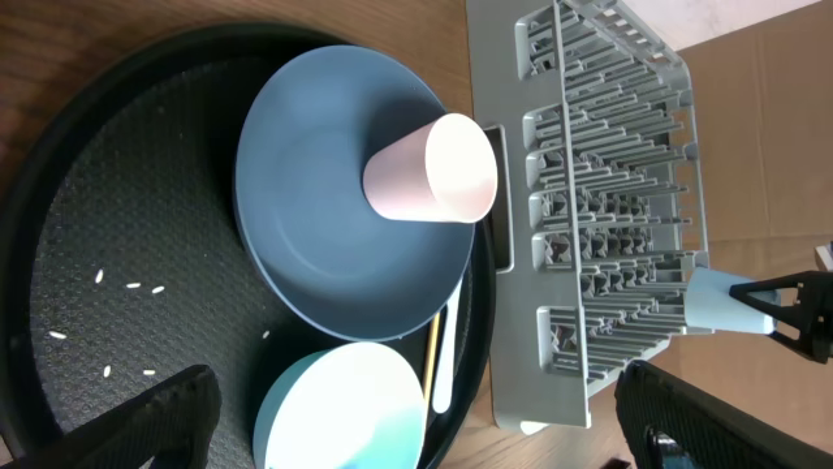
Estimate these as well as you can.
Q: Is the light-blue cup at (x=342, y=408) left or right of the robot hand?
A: left
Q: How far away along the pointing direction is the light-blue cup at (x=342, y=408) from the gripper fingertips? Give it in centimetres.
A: 14.8 centimetres
